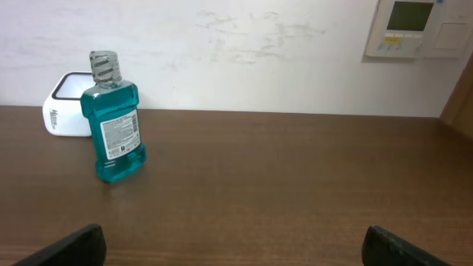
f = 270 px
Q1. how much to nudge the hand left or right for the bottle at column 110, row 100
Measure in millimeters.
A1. left by 156

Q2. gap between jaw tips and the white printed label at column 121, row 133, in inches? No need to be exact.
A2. 12

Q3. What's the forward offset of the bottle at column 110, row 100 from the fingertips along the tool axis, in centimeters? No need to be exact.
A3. 25

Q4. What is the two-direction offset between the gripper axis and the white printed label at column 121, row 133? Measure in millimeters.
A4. left by 154, down by 70

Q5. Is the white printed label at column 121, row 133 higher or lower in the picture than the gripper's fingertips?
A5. higher

